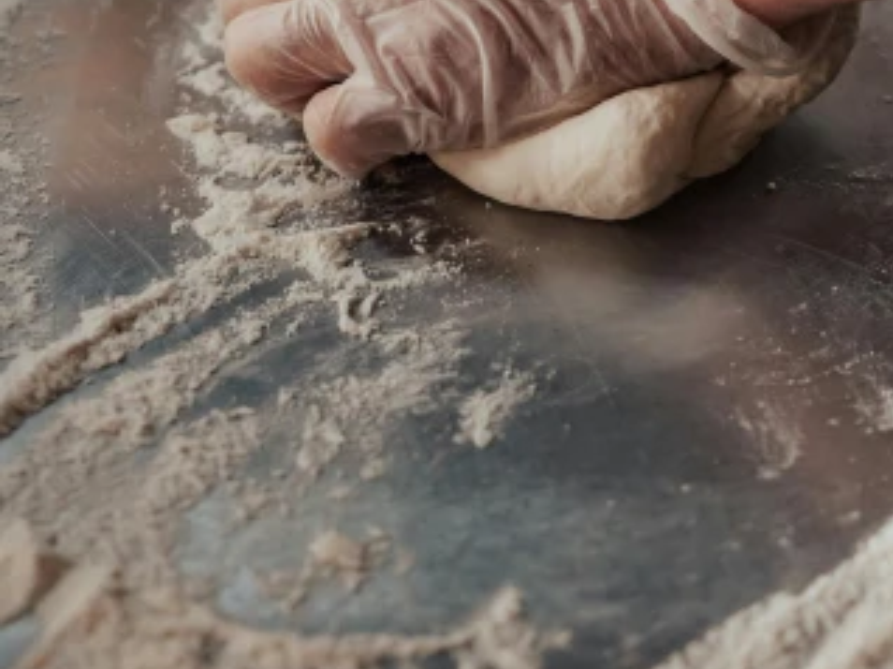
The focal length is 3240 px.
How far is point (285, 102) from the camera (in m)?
0.886
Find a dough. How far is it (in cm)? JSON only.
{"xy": [652, 139], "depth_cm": 84.8}
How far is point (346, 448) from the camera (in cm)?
79.6
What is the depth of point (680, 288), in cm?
85.0
